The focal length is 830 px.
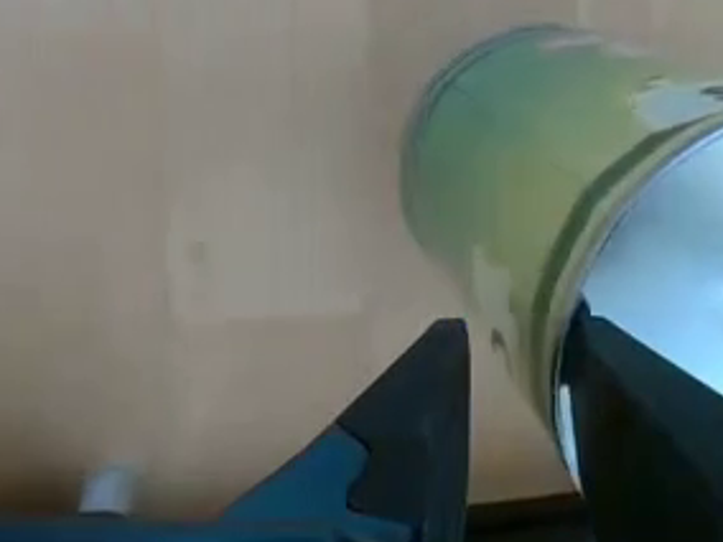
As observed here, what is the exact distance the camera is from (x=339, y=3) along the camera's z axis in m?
0.174

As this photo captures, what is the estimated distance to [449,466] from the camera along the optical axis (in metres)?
0.074

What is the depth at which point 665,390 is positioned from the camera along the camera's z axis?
8.0 centimetres

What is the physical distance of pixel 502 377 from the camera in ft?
0.704

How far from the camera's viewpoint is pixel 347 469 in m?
0.066

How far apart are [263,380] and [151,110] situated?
0.227ft

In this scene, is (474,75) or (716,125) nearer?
(716,125)

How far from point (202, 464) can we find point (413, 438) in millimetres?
148

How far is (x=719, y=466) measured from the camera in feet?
0.212

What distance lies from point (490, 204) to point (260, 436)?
10.2 centimetres

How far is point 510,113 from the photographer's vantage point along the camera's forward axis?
0.144 meters

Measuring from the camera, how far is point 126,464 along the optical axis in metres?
0.206

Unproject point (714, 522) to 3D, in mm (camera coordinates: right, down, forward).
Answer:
(26, 19, 60)

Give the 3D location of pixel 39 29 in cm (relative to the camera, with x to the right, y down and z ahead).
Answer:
(-6.4, -4.8, 16.7)

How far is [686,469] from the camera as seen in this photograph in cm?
6.5

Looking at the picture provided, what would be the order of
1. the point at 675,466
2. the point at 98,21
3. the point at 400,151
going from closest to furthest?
1. the point at 675,466
2. the point at 98,21
3. the point at 400,151

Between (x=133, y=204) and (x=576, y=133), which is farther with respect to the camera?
(x=133, y=204)

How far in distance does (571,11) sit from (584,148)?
80 mm

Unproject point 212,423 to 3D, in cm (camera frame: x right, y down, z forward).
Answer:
(-3.5, 3.6, 20.6)

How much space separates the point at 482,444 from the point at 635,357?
0.136m

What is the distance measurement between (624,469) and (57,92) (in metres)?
0.139

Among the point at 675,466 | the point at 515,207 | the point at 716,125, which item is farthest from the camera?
the point at 515,207

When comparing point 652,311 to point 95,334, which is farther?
point 95,334
